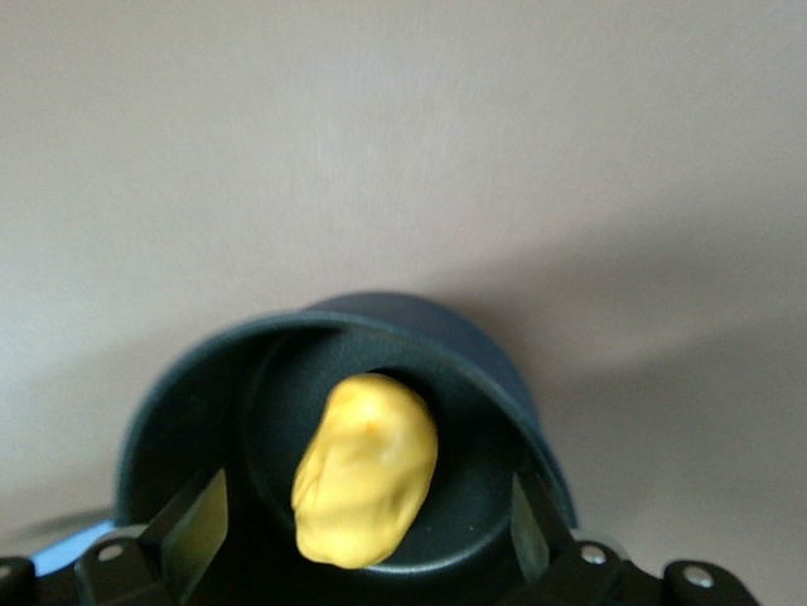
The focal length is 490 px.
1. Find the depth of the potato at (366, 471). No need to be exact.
Roughly 19 cm.
